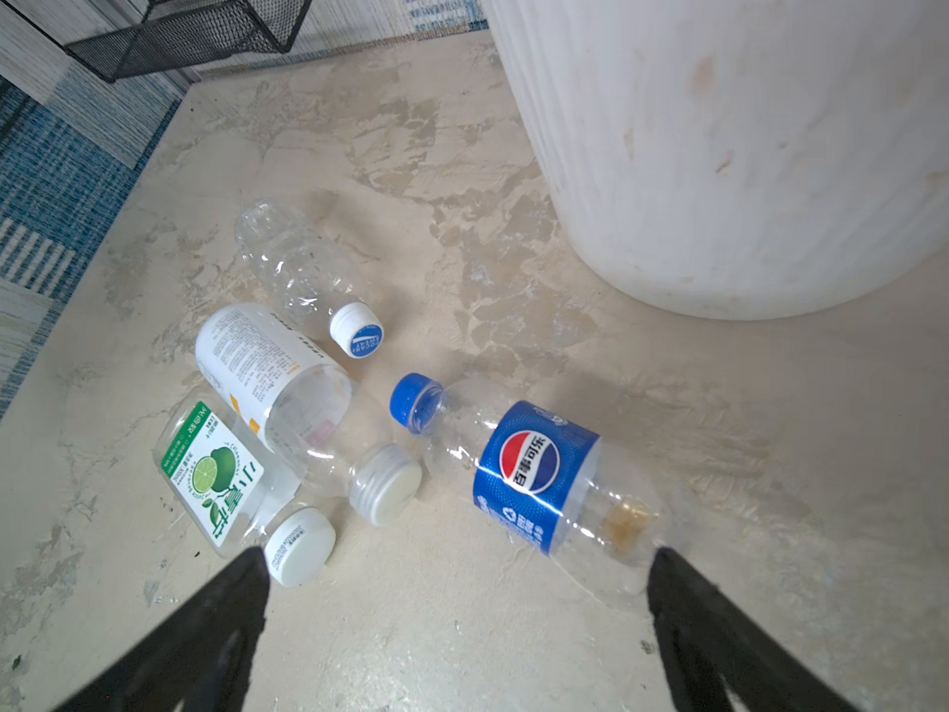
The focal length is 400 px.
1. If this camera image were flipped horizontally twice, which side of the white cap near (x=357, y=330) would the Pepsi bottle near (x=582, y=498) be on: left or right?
Right.
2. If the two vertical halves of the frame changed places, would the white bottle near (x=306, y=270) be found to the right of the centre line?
Yes.
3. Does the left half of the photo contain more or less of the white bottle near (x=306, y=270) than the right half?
More.
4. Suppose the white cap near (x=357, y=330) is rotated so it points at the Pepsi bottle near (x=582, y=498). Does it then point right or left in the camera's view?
Right.
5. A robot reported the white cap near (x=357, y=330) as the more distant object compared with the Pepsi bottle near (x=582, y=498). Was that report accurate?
Yes.
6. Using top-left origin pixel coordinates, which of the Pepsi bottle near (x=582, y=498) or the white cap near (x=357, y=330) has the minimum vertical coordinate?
The white cap.
